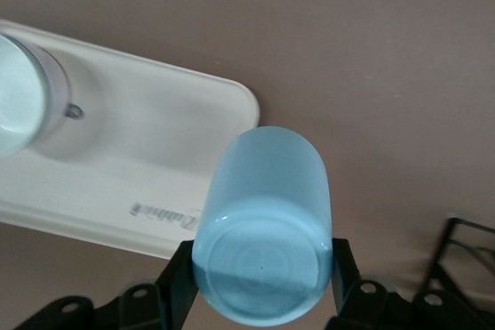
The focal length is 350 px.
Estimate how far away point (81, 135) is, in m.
0.379
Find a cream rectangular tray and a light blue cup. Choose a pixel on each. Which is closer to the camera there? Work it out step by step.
Cream rectangular tray: at (119, 178), depth ≈ 38.9 cm
Light blue cup: at (261, 258), depth ≈ 13.3 cm
Depths: 13.3 < 38.9
Answer: light blue cup
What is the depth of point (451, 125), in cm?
38.5
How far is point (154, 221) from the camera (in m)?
0.398
